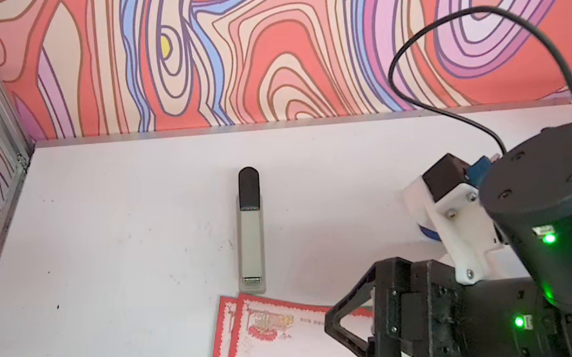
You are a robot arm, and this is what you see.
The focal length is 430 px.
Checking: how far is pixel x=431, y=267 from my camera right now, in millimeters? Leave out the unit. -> 273
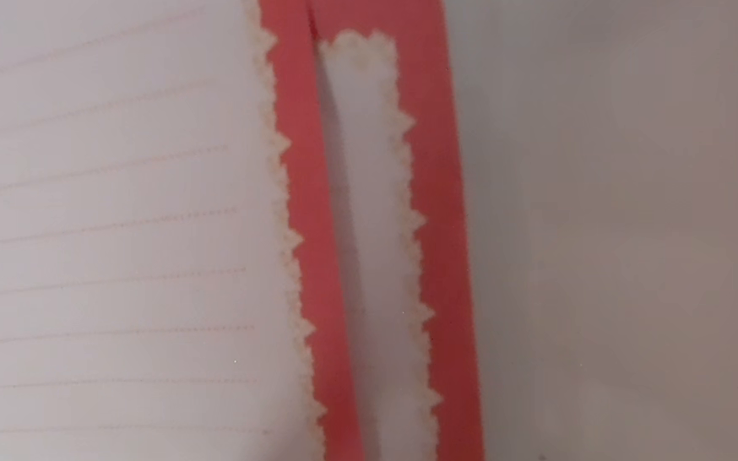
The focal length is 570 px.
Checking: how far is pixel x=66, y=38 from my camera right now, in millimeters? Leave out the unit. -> 95
